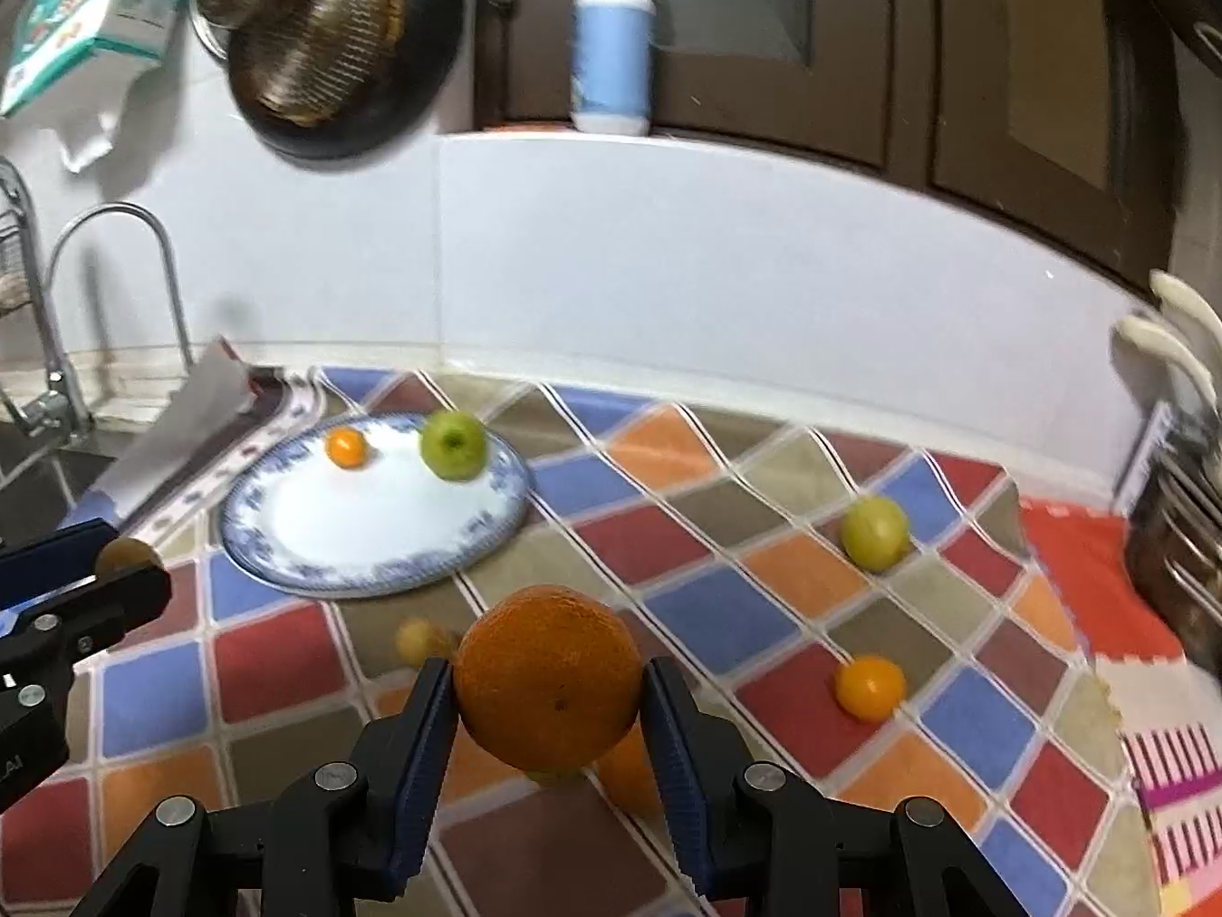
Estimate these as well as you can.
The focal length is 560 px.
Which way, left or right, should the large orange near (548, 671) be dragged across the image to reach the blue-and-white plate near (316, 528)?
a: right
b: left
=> b: left
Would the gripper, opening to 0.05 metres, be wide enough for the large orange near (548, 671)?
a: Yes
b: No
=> a: Yes
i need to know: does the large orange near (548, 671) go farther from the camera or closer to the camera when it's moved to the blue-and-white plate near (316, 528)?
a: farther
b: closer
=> a: farther
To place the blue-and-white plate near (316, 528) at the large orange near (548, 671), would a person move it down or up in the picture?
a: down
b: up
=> a: down
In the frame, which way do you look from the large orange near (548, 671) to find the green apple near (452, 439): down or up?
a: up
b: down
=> a: up
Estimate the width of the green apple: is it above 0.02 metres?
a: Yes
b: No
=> a: Yes
